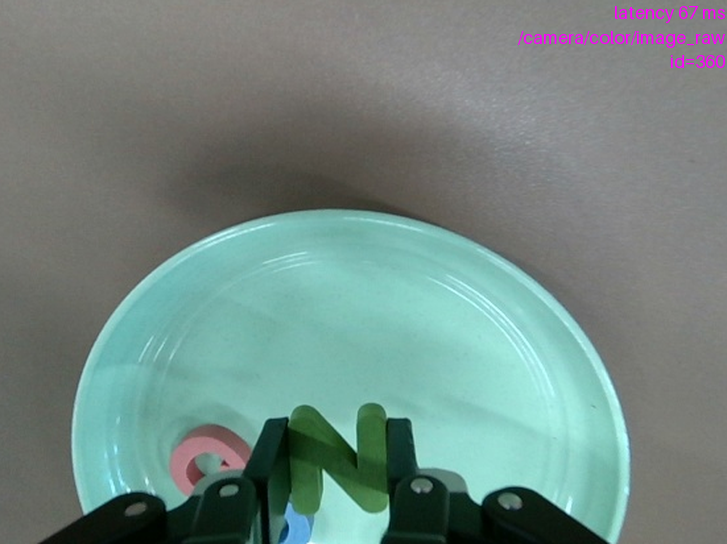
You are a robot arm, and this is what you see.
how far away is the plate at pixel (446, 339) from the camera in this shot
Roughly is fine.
19 cm
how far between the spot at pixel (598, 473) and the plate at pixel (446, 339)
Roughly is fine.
7 cm
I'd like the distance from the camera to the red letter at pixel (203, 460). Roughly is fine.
21 cm
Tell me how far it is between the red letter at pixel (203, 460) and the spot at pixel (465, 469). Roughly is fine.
10 cm
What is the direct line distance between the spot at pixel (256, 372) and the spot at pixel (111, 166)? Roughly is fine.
9 cm
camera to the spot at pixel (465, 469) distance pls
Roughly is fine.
20 cm
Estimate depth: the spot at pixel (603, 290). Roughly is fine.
18 cm
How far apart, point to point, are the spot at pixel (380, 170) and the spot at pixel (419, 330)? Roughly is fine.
6 cm
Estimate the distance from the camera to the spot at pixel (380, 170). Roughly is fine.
18 cm
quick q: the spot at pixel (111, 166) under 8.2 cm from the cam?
no
